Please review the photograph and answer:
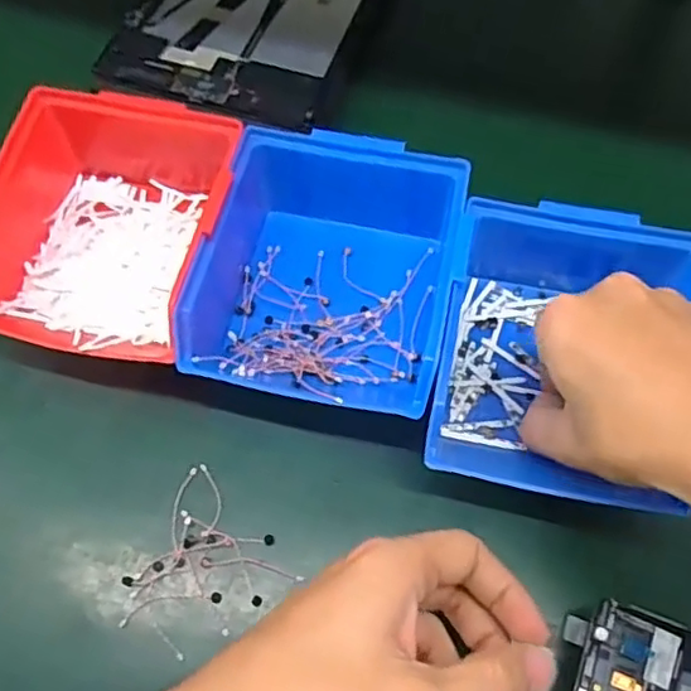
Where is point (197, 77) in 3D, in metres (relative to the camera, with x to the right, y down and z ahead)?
(-0.095, -0.171, 0.457)

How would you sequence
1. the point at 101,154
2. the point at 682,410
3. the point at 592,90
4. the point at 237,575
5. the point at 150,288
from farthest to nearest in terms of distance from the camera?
the point at 592,90
the point at 101,154
the point at 150,288
the point at 237,575
the point at 682,410

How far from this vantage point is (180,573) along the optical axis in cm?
33.3

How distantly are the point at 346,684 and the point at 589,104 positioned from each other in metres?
1.058

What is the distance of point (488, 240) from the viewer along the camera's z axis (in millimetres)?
414

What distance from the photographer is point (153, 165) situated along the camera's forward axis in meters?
0.436

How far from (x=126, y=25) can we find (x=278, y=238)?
7.69 inches

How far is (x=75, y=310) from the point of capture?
0.370 m

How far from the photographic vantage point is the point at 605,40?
1052 mm

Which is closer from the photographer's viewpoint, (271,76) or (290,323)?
(290,323)

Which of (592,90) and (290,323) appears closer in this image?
(290,323)

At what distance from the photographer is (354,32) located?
19.44 inches

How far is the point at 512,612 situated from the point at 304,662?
95 mm

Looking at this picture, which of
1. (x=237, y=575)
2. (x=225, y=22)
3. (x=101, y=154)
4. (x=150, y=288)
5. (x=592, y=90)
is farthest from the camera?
(x=592, y=90)

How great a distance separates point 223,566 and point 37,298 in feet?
0.574

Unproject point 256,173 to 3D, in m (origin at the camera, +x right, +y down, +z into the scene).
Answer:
(-0.047, -0.092, 0.379)

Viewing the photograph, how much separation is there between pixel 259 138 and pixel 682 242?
218mm

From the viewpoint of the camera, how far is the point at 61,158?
1.339 feet

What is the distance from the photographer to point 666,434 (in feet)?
0.837

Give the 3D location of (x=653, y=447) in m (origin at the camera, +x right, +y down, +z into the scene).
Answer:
(0.113, 0.037, 0.258)

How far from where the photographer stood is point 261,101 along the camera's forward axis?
45.0 centimetres

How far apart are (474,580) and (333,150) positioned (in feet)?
0.726

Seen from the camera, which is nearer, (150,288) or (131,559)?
(131,559)
